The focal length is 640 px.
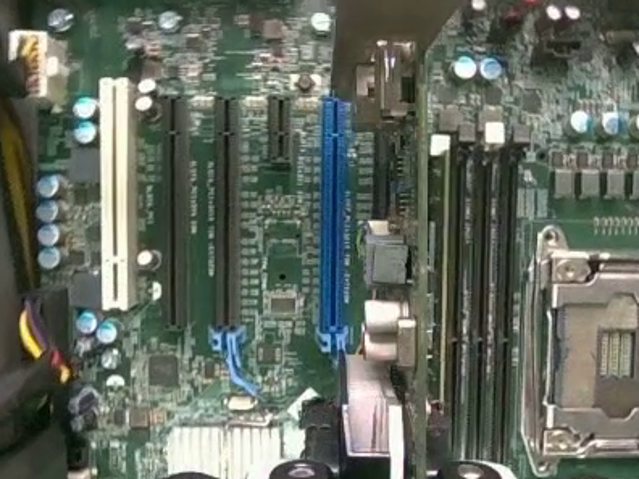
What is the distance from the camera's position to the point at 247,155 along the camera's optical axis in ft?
0.82

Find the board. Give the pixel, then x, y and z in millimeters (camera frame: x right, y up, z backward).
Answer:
[281, 283], at (-15, -17, -252)

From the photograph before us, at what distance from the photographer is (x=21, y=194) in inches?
9.34

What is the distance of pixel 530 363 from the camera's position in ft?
0.83

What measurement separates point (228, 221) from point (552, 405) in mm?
148

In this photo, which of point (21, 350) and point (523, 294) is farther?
point (523, 294)

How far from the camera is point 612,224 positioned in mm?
251

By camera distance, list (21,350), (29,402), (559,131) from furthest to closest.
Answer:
(559,131), (21,350), (29,402)

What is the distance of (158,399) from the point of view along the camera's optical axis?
253 mm

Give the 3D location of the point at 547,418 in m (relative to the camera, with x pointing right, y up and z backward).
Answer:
(0.092, -0.072, -0.252)

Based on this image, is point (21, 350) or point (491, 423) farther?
point (491, 423)

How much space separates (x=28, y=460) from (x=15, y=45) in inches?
5.53

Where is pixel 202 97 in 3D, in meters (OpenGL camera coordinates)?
(-0.045, 0.055, -0.248)

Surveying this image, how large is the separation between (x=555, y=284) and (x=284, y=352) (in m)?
0.11

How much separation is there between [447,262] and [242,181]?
86mm

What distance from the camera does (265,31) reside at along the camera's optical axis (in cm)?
24.5

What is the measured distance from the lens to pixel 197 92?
24.8cm

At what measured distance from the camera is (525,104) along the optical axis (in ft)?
0.81

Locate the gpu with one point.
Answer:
(386, 328)
